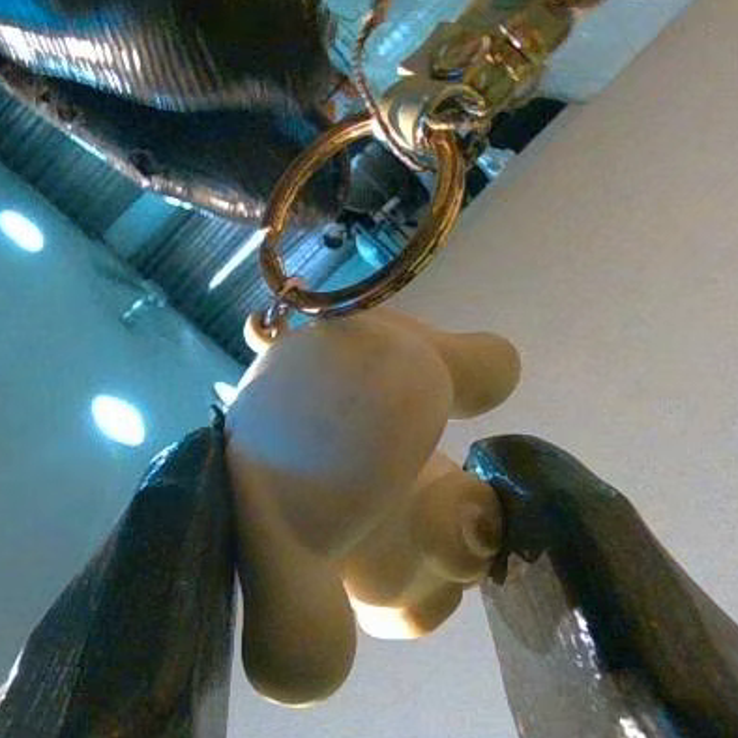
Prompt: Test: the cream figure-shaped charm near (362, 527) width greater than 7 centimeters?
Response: no

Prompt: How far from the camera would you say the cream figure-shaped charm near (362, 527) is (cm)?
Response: 8.4

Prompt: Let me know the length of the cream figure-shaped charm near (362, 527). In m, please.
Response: 0.043

